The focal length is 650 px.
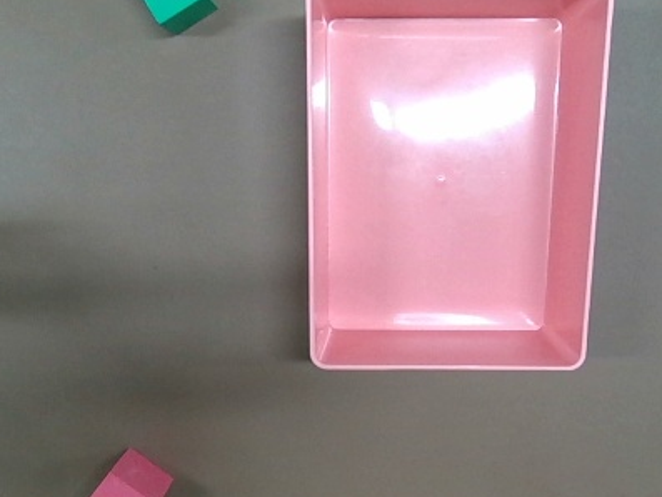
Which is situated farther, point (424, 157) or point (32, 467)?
point (32, 467)

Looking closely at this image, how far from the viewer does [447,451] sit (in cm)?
67.3

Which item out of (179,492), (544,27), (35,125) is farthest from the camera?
(179,492)

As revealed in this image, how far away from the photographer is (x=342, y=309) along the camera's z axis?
65.9cm

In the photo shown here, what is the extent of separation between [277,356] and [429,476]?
211mm

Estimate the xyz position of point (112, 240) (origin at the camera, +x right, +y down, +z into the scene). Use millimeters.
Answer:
(-221, -7, 663)

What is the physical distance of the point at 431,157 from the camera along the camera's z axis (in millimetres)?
633

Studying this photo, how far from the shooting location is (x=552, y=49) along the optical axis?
24.08 inches

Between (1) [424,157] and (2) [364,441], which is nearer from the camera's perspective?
(1) [424,157]

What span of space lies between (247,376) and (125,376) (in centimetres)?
13.0

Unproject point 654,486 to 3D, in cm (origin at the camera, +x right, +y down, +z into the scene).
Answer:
(35.1, 25.7, 66.5)

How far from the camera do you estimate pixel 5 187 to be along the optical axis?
2.169ft

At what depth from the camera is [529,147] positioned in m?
0.625

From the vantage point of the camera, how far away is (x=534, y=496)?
675 mm

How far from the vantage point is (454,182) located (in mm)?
634

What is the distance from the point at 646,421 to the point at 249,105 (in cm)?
52.0

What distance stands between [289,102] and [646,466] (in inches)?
20.94

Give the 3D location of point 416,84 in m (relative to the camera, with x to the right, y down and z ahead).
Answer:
(0.081, -0.154, 0.624)

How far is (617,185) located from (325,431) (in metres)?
0.387

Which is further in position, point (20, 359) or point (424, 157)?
point (20, 359)

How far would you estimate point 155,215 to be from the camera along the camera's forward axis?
657mm

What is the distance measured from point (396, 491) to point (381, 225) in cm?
29.0

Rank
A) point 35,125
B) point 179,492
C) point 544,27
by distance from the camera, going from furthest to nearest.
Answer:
point 179,492, point 35,125, point 544,27
